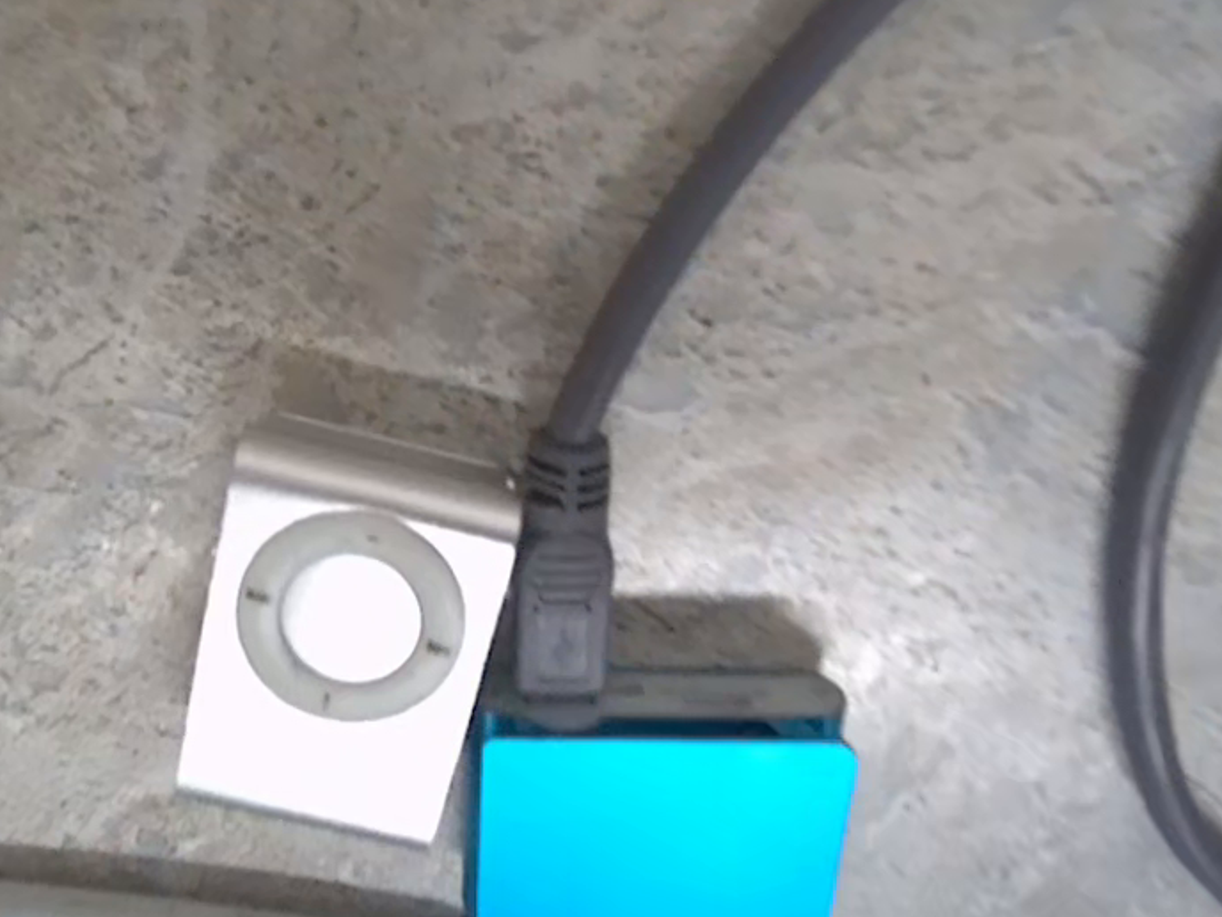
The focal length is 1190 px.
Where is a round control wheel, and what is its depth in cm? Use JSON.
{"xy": [350, 598], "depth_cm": 11.6}
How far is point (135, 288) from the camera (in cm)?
11.4
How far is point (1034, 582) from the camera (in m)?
0.126
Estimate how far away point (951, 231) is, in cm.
11.2
